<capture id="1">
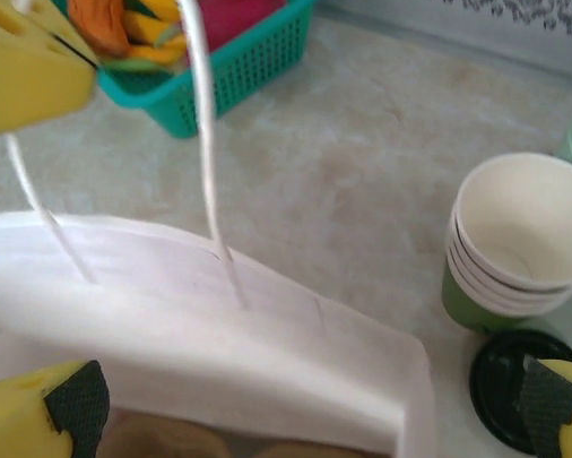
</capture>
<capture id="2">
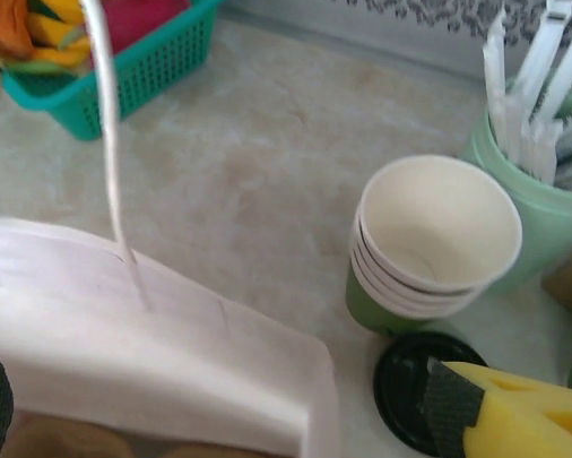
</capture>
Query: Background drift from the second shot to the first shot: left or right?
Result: Right
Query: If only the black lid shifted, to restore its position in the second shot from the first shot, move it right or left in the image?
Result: Left
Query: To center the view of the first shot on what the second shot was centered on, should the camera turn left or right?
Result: Right
